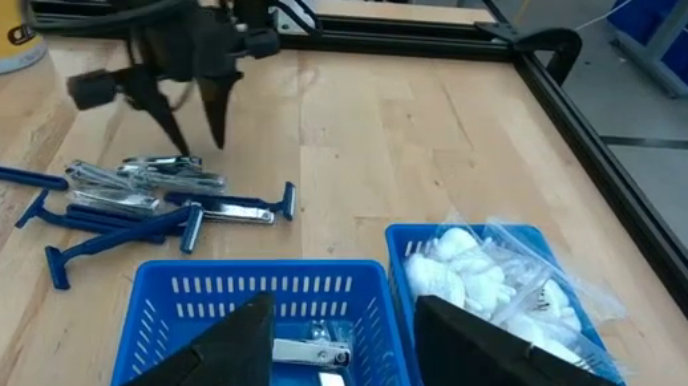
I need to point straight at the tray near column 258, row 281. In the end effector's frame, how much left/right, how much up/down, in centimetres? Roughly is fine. left by 4 cm; down by 7 cm
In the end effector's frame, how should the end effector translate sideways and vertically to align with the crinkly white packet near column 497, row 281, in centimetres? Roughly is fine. right by 10 cm; down by 6 cm
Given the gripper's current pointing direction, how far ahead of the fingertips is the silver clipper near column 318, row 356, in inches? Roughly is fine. roughly 5 in
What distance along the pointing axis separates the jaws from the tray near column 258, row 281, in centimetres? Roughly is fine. roughly 15 cm
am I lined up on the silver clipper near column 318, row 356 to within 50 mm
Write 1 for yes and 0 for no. 0
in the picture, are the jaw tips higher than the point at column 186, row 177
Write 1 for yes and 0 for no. 0
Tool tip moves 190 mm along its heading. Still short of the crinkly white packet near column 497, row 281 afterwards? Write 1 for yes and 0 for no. 0
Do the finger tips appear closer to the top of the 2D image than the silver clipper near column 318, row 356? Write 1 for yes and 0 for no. 1
